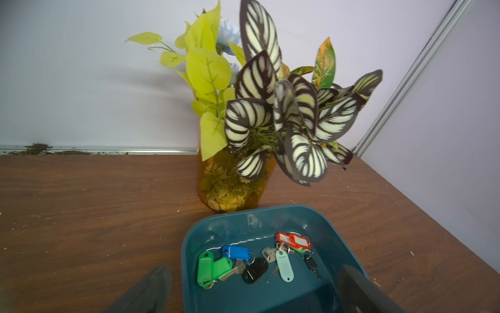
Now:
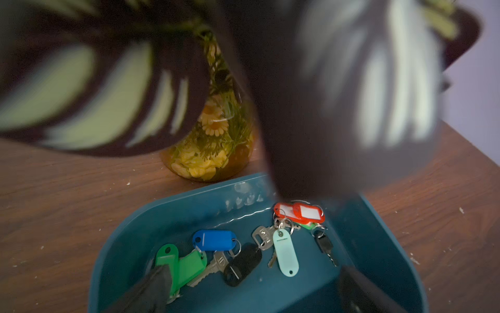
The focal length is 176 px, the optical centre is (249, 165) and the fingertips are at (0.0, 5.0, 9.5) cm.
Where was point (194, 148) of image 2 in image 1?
[225, 191]
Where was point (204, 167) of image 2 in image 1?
[231, 203]
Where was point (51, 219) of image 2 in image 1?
[129, 228]
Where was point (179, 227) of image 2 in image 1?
[214, 241]
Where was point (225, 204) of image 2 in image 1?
[244, 228]
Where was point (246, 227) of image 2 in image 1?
[257, 247]
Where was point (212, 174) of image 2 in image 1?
[234, 210]
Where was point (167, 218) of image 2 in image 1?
[211, 230]
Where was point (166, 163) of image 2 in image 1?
[203, 199]
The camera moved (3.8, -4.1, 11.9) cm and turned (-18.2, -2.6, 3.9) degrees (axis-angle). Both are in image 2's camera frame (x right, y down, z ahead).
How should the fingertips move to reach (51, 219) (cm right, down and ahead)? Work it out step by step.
Same point in image 1: (129, 228)
Lens distortion: small
Corrected for the turn = (129, 228) rotated by (18.2, 2.6, -3.9) degrees = (150, 176)
Shift in x = 150 - 51 = 99 px
Pixels from centre = 150 - 249 = -99 px
Depth = (focal length × move right - pixels from centre × move ahead) / shift = (176 × 3.8 - (-99) × 11.9) / 99 = (668.8 - (-1178.1)) / 99 = 1846.9 / 99 = 18.7 cm
Right of the camera ≈ -21.2 cm
Down from the camera ≈ 5.3 cm
From the fingertips = (right, down, depth) - fingertips = (-21.2, 5.3, 18.7) - (0.0, 5.0, 9.5) = (-21.2, 0.3, 9.2) cm
Between the fingers? no
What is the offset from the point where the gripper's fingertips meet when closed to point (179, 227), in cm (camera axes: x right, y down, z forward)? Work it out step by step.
Same point in image 1: (214, 241)
Lens distortion: small
Corrected for the turn = (214, 241) rotated by (18.2, 2.6, -3.9) degrees = (228, 182)
Shift in x = 228 - 179 = 49 px
Pixels from centre = 228 - 249 = -21 px
Depth = (focal length × move right - pixels from centre × move ahead) / shift = (176 × 3.8 - (-21) × 11.9) / 49 = (668.8 - (-249.9)) / 49 = 918.7 / 49 = 18.7 cm
Right of the camera ≈ -7.5 cm
Down from the camera ≈ 6.2 cm
From the fingertips = (right, down, depth) - fingertips = (-7.5, 6.2, 18.7) - (0.0, 5.0, 9.5) = (-7.5, 1.2, 9.2) cm
Between the fingers? no
